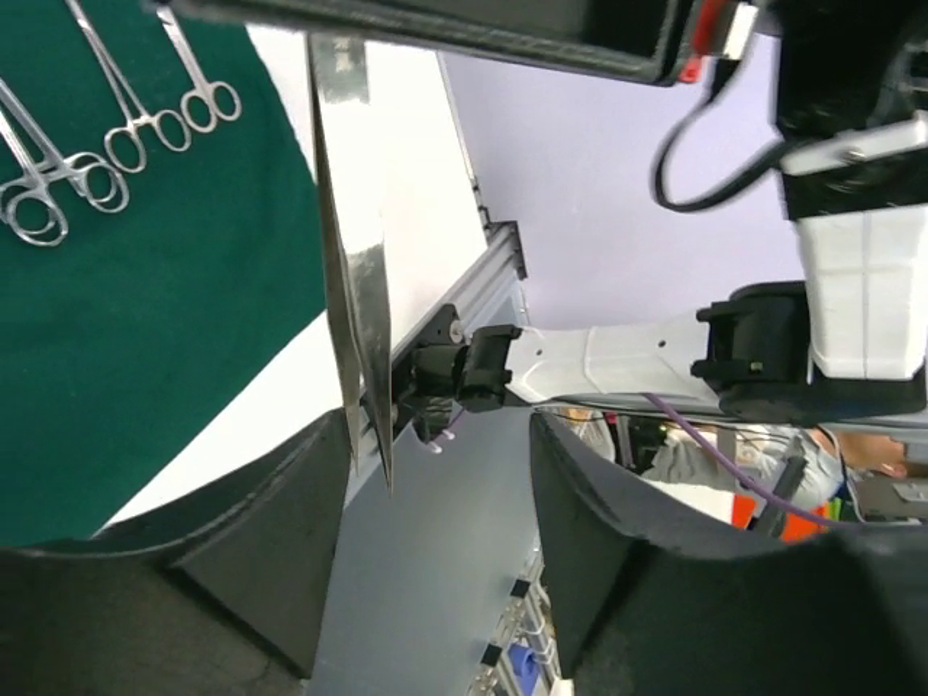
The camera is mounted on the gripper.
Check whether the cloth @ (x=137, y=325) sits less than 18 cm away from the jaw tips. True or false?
False
